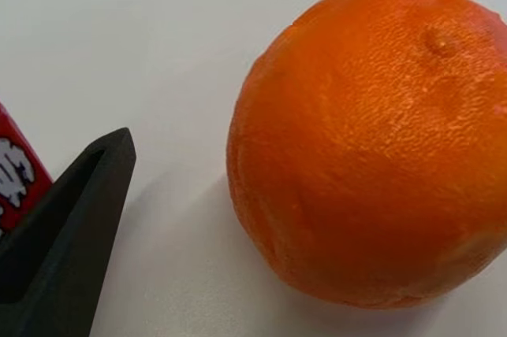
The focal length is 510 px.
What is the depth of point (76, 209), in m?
0.089
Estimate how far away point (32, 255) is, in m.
0.083
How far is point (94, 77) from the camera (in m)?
0.170
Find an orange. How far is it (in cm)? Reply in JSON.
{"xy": [392, 146], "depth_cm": 8.6}
